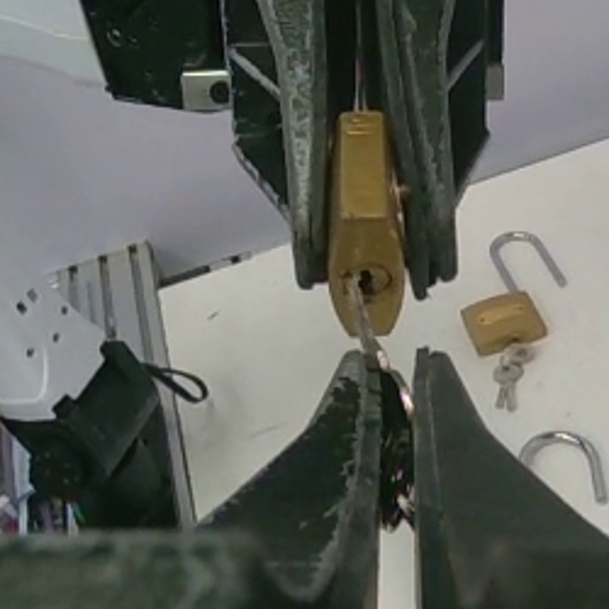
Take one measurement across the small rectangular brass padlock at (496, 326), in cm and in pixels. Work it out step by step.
Real size ≈ 5.5 cm
Edge pixels: (472, 336), (537, 310)
Apparent size = sqrt((537 - 472)^2 + (336 - 310)^2) = 70 px
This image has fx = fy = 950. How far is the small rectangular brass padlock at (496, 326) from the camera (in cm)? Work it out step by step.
Distance = focal length * real size / apparent size = 950 * 5.5 / 70 = 74.6 cm
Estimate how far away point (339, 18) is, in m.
0.20
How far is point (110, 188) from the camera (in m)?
0.88
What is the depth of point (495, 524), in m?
0.08
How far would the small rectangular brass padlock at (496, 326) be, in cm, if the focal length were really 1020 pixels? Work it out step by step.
Distance = focal length * real size / apparent size = 1020 * 5.5 / 70 = 80.1 cm
